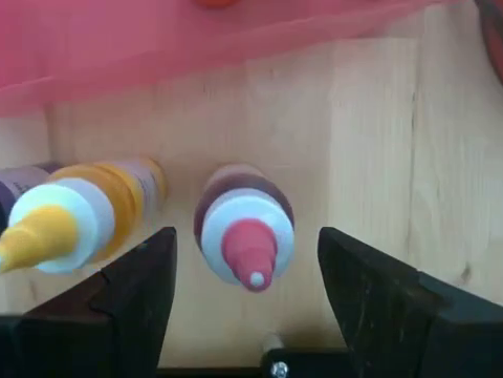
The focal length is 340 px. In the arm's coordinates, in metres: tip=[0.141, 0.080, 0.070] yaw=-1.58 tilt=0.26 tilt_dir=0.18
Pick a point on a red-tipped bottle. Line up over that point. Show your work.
Red-tipped bottle: at (242, 236)
Spot straight below the gripper: (255, 246)
Error right in the image ~ -0.004 m
Error up in the image ~ 0.008 m
Image right, in the arm's axes = (cos(yaw), sin(yaw)) = (cos(-1.58), sin(-1.58)) = (-0.009, -1.000)
Image up, in the arm's axes = (-sin(yaw), cos(yaw)) = (1.000, -0.009)
Move = error right * image right + error up * image up = -0.004 * (-0.009, -1.000) + 0.008 * (1.000, -0.009) = (0.008, 0.004) m
New position = tip + move = (0.141, 0.080) + (0.008, 0.004) = (0.149, 0.084) m
Distance to move = sqrt(0.008**2 + 0.004**2) = 0.009 m
Lined up before the move (within 0.02 m)? 0.009 < 0.02, so yes
